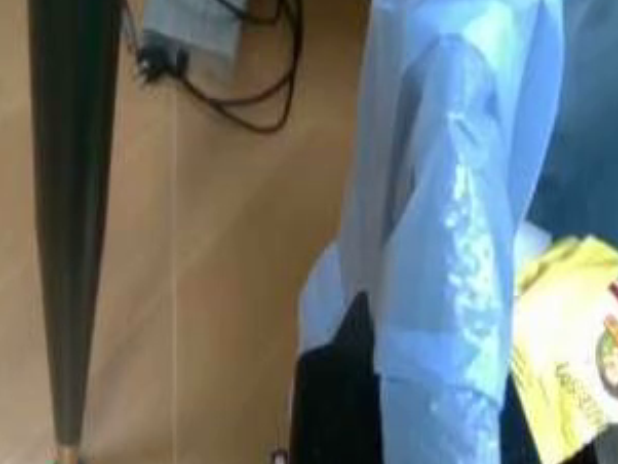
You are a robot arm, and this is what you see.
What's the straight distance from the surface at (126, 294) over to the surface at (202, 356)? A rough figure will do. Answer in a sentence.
That's roughly 109mm.
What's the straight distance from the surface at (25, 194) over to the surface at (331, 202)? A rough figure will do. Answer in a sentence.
That's roughly 393mm.
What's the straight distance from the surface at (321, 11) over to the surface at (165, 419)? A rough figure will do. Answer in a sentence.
That's roughly 533mm.
